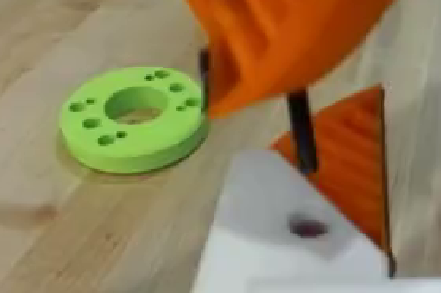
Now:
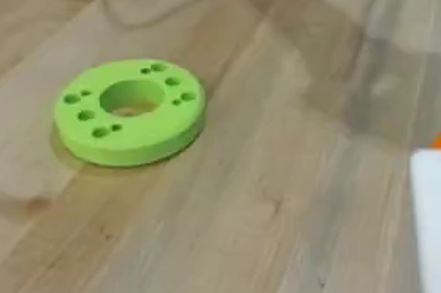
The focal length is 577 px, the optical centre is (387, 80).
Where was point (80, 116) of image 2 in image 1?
[85, 124]
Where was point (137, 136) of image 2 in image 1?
[142, 143]
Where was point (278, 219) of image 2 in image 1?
hidden
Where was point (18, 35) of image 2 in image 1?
[23, 45]
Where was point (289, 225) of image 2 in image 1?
hidden
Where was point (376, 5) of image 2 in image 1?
hidden
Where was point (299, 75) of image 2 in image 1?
hidden
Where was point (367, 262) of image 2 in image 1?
hidden
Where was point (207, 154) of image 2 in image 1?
[211, 159]
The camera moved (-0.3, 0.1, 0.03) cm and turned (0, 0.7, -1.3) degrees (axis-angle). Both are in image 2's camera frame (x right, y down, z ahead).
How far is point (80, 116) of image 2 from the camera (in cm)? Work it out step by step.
In image 1: (85, 124)
Lens distortion: small
With the camera's turn undone = (85, 124) rotated by (0, -0.7, 1.3) degrees = (75, 117)
Disparity in x = 75 - 80 = -5 px, too small to triangulate
Estimated depth ~ 35.1 cm
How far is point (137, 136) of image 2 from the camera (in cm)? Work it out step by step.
In image 1: (142, 143)
Lens distortion: small
With the camera's turn undone = (142, 143) rotated by (0, -0.7, 1.3) degrees = (132, 138)
Disparity in x = 132 - 137 = -5 px, too small to triangulate
Estimated depth ~ 34.3 cm
